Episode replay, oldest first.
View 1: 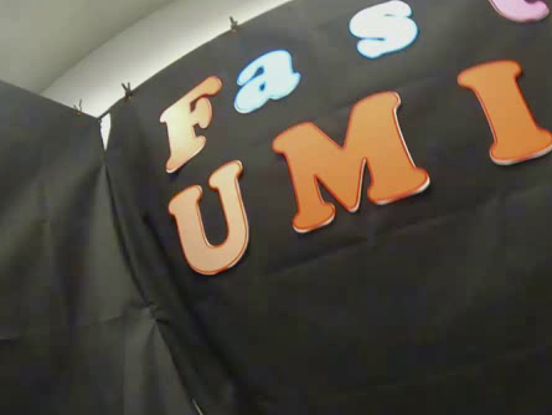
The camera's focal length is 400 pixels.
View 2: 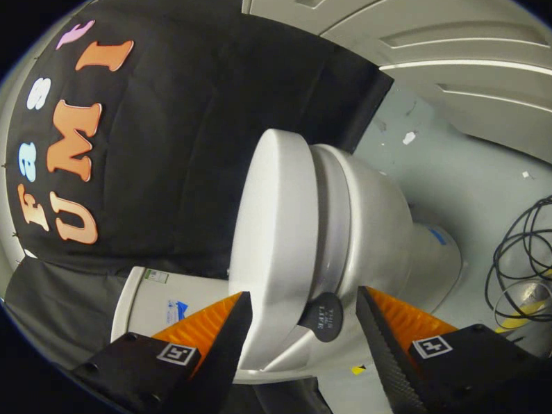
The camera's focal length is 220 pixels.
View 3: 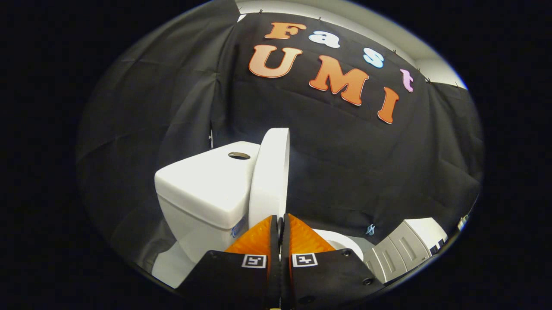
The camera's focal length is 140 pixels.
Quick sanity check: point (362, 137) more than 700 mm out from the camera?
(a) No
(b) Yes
(b) Yes
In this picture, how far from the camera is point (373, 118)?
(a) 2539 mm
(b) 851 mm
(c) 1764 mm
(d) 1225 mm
(b) 851 mm
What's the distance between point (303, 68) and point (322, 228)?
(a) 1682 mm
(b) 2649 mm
(a) 1682 mm
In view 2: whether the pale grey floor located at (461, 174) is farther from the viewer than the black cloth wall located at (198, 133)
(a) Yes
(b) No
(b) No
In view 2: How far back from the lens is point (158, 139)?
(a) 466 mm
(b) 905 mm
(b) 905 mm
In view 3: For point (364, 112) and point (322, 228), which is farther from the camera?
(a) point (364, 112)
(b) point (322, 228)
(b) point (322, 228)
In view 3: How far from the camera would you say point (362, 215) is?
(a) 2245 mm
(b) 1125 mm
(b) 1125 mm
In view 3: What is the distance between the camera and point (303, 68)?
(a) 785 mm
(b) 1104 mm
(a) 785 mm
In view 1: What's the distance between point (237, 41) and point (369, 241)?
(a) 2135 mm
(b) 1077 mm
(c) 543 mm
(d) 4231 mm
(b) 1077 mm
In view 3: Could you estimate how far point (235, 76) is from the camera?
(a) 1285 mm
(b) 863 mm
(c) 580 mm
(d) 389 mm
(b) 863 mm
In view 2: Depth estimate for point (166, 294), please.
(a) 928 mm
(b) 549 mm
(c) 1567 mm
(b) 549 mm
